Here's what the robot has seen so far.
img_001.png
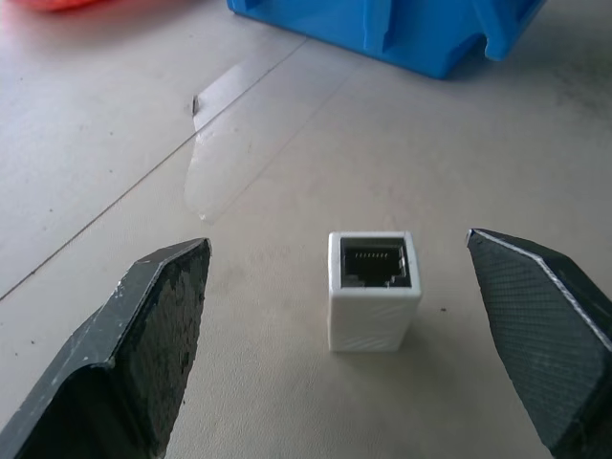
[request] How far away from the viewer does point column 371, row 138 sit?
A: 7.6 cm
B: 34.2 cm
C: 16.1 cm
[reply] C
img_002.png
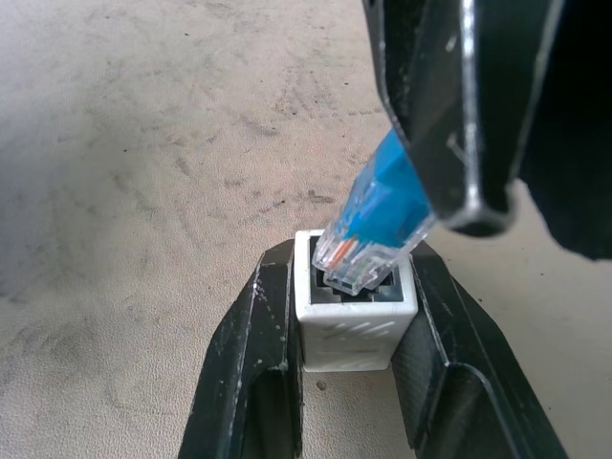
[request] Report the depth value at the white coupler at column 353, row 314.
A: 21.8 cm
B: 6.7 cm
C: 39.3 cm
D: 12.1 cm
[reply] B
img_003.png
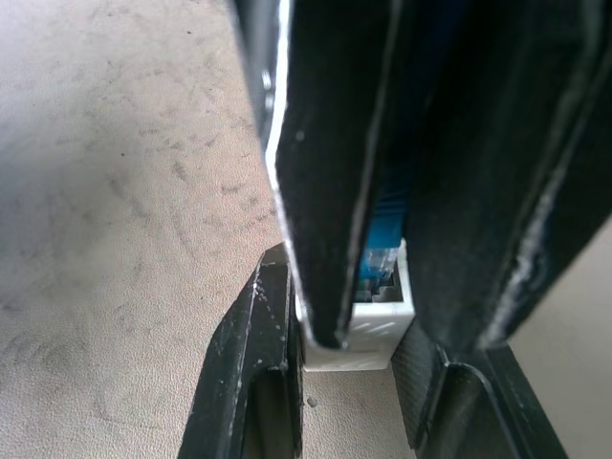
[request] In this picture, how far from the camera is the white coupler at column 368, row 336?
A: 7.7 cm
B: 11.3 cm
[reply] A
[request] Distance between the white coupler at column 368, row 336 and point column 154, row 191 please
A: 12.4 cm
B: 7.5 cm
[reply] B
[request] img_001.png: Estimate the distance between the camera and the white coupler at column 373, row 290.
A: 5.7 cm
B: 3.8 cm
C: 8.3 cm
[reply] C
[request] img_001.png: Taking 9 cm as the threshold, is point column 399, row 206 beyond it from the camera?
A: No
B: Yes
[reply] B
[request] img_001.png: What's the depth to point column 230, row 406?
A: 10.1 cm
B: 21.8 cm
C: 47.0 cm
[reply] A
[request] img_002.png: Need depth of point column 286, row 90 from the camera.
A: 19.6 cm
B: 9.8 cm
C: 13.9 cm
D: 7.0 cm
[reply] C
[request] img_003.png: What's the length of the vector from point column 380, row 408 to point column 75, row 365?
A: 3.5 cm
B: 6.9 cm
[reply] B
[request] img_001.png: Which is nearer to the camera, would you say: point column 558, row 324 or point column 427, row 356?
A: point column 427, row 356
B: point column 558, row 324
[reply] B
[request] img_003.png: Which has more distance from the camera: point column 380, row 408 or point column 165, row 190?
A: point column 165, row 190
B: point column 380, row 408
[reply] A
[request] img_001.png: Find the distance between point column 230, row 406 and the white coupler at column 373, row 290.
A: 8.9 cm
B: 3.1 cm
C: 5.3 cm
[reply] C
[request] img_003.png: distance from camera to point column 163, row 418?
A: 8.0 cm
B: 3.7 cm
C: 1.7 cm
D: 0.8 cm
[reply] A
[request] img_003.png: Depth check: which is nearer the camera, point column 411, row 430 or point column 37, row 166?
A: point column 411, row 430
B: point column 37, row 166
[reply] A
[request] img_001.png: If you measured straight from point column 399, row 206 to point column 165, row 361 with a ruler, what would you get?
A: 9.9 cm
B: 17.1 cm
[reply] A
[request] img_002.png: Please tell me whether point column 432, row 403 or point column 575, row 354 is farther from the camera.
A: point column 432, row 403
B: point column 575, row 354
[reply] B
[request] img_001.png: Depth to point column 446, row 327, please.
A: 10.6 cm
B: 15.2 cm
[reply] A
